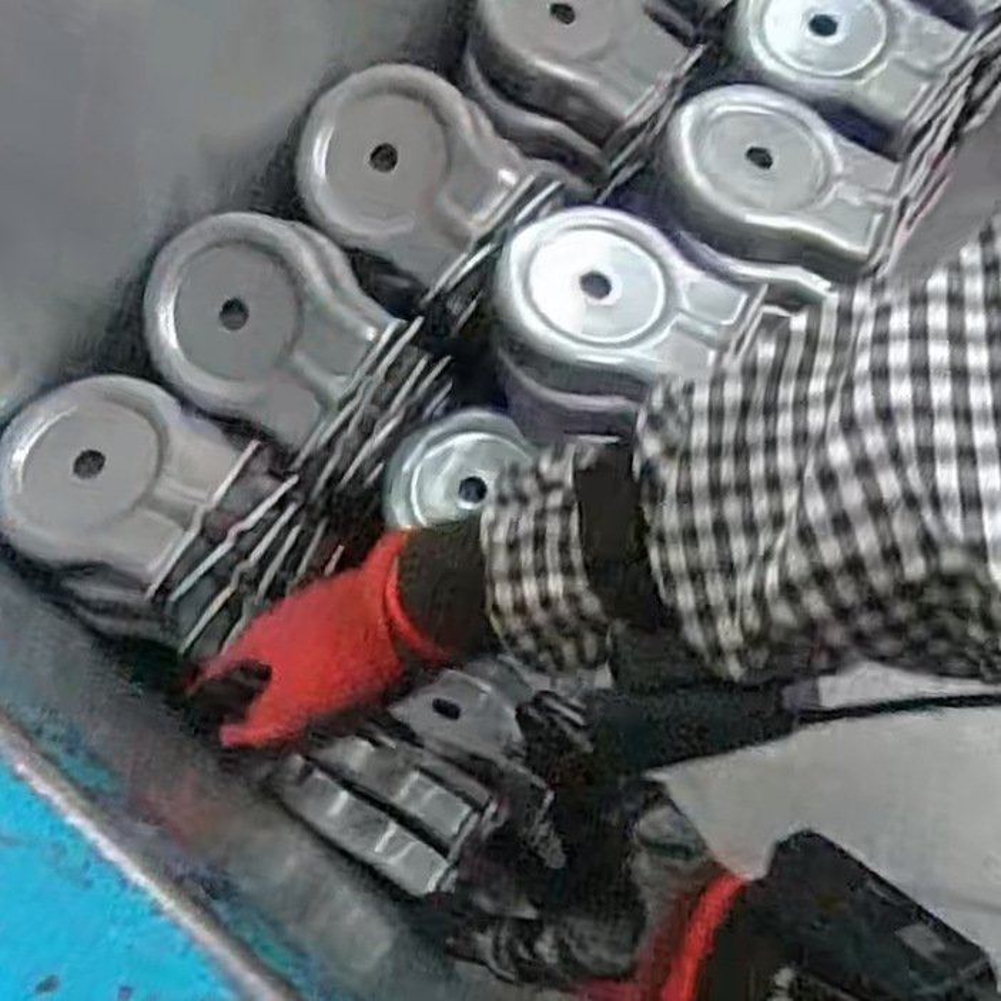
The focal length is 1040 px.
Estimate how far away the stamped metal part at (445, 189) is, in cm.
54.2
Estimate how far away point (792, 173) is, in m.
0.539
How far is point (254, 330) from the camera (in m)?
0.506
